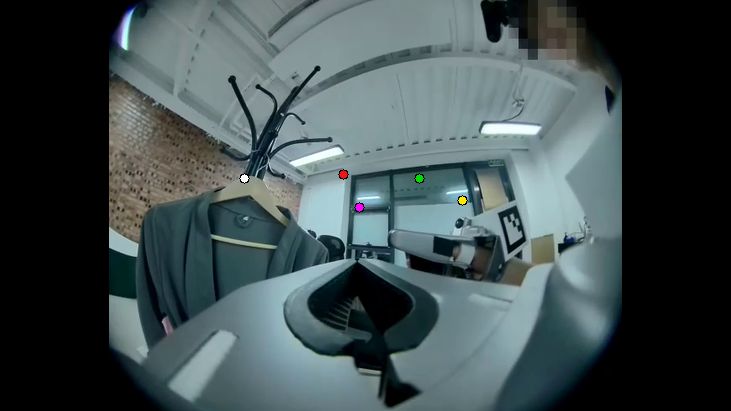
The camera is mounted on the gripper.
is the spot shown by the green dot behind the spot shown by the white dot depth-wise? yes
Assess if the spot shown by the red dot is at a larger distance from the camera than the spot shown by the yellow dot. yes
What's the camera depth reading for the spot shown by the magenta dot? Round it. The image puts the spot shown by the magenta dot at a depth of 2.8 metres.
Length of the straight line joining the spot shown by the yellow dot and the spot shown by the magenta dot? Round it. The actual distance between the spot shown by the yellow dot and the spot shown by the magenta dot is close to 2.2 metres.
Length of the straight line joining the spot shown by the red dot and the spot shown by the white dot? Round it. distance from the spot shown by the red dot to the spot shown by the white dot is roughly 2.8 metres
